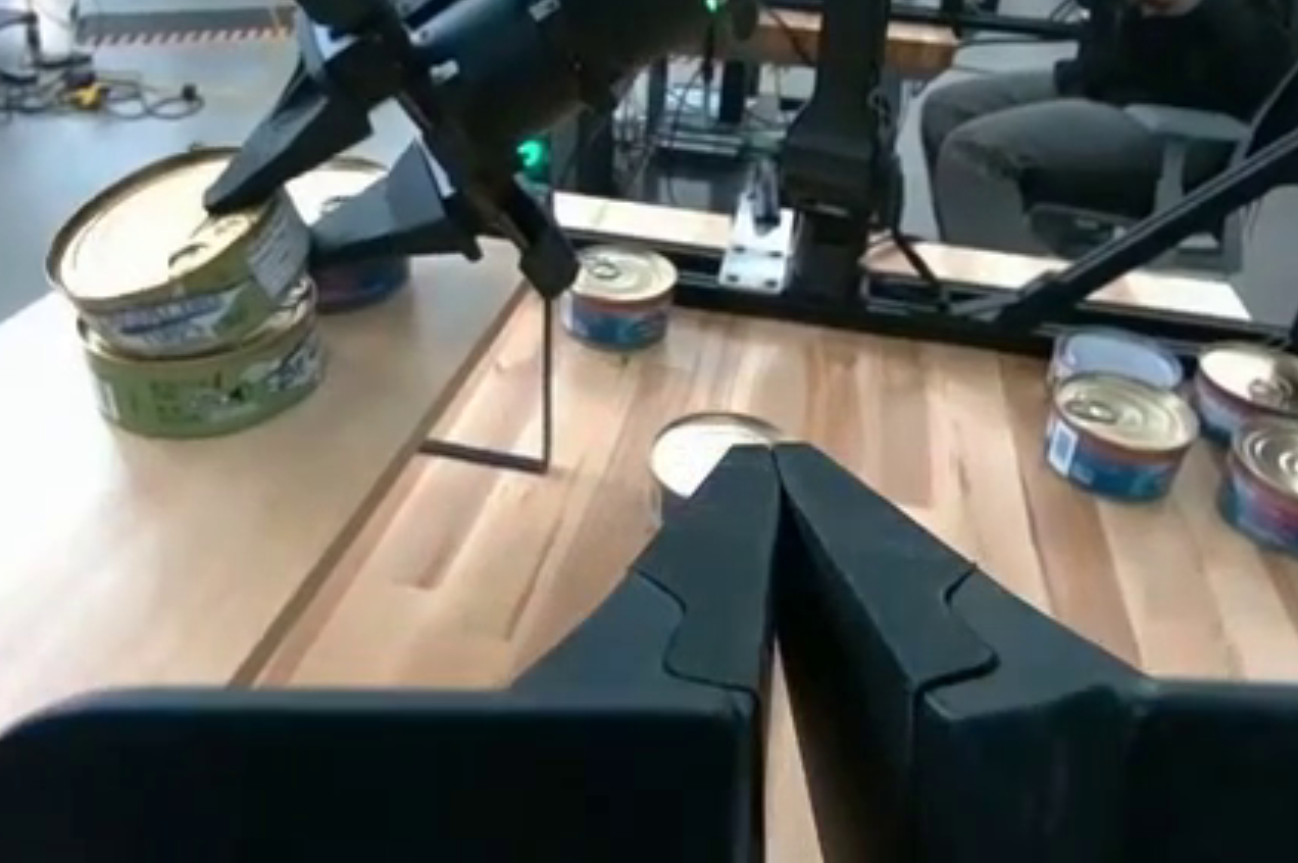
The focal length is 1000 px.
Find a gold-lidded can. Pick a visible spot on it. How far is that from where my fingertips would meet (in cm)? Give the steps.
Where the fingertips would meet: pixel (780, 495), depth ≈ 11.0 cm
Gold-lidded can: pixel (176, 276), depth ≈ 33.8 cm
Ahead = object depth - fingertip depth = 33.8 - 11.0 = 22.8 cm
Right of the fingertips ≈ -18.6 cm
Down from the fingertips ≈ -3.4 cm
Distance = sqrt(ahead^2 + right^2 + down^2) = sqrt(22.8^2 + (-18.6)^2 + (-3.4)^2) = 29.6 cm
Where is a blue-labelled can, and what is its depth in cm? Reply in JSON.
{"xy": [1121, 429], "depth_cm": 60.4}
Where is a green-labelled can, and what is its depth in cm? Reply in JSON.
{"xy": [203, 393], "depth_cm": 35.9}
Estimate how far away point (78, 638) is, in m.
0.281
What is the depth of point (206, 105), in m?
3.351
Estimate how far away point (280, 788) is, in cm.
3.5
